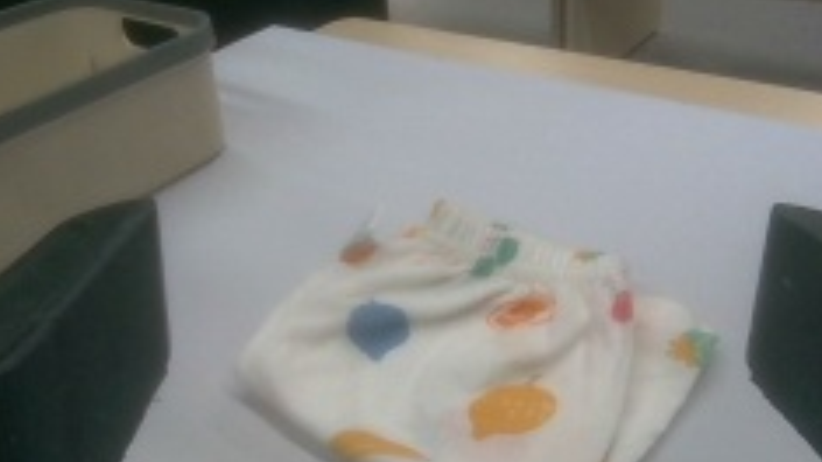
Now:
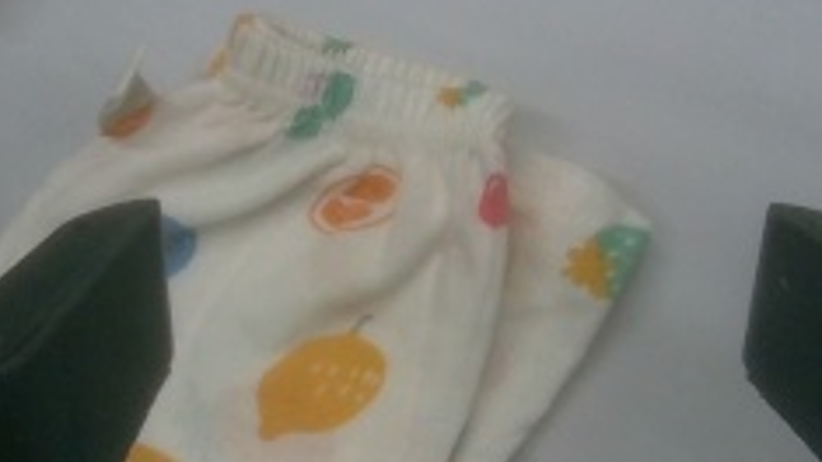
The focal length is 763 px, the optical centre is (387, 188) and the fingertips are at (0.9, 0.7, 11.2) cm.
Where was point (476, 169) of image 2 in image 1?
[607, 292]
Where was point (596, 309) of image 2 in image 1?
[691, 373]
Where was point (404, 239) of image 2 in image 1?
[560, 331]
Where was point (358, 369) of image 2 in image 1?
[537, 402]
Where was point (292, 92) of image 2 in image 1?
[475, 248]
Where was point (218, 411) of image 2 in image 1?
[440, 422]
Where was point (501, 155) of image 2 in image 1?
[624, 283]
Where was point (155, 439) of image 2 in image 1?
[394, 437]
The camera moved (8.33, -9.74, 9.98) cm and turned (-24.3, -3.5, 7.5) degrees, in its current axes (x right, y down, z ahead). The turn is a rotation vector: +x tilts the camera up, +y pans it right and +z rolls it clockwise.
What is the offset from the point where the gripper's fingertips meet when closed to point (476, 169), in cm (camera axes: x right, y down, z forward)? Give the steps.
In image 1: (607, 292)
Lens distortion: small
Without the rotation = (607, 292) rotated by (24.3, 3.5, -7.5) degrees = (660, -75)
Shift in y = -75 - 169 = -244 px
Pixels from centre = -75 - 188 = -263 px
Depth = (focal length × move down - pixels from centre × move ahead) / shift = (763 × (-9.74) - (-263) × 9.98) / (-244) = (-7431.62 - (-2624.74)) / (-244) = -4806.88 / (-244) = 19.7 cm
Right of the camera = (x - centre x) × depth / focal length = (476 - 387) × 19.7 / 763 = 2.3 cm
Down from the camera = (y - centre y) × depth / focal length = (169 - 188) × 19.7 / 763 = -0.5 cm
From the fingertips = (right, down, depth) - fingertips = (2.3, -0.5, 19.7) - (0.9, 0.7, 11.2) = (1.4, -1.2, 8.5) cm
Is that point where the fingertips would close? no
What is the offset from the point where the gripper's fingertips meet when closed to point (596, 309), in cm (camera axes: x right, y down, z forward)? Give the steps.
In image 1: (691, 373)
Lens distortion: small
Without the rotation = (691, 373) rotated by (24.3, 3.5, -7.5) degrees = (747, 0)
Shift in y = 0 - 309 = -309 px
Pixels from centre = 0 - 188 = -188 px
Depth = (focal length × move down - pixels from centre × move ahead) / shift = (763 × (-9.74) - (-188) × 9.98) / (-309) = (-7431.62 - (-1876.24)) / (-309) = -5555.38 / (-309) = 18.0 cm
Right of the camera = (x - centre x) × depth / focal length = (596 - 387) × 18.0 / 763 = 4.9 cm
Down from the camera = (y - centre y) × depth / focal length = (309 - 188) × 18.0 / 763 = 2.9 cm
From the fingertips = (right, down, depth) - fingertips = (4.9, 2.9, 18.0) - (0.9, 0.7, 11.2) = (4.0, 2.2, 6.8) cm
Is that point where the fingertips would close? no
